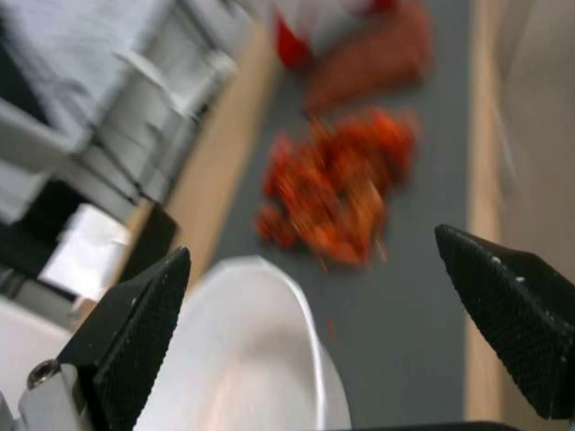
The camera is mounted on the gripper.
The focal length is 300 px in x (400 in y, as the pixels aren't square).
What is the distance between the camera and the spot at pixel x=394, y=30?
A. 26 cm
B. 51 cm
B

Need the farther of the spot at pixel x=480, y=140 and the spot at pixel x=468, y=367 from the camera.
A. the spot at pixel x=480, y=140
B. the spot at pixel x=468, y=367
A

From this vantage point, how far off is the spot at pixel x=461, y=382?
A. 8 cm
B. 14 cm
C. 24 cm
D. 5 cm
C

What's the depth to the spot at pixel x=390, y=285?
A. 3 cm
B. 7 cm
C. 32 cm
D. 15 cm
C

How much is the distance from the spot at pixel x=480, y=140 to the spot at pixel x=461, y=382?
A. 21 cm
B. 32 cm
A

Please tell me the depth of the spot at pixel x=366, y=262 as seen from the camera.
A. 84 cm
B. 54 cm
C. 130 cm
D. 35 cm
D

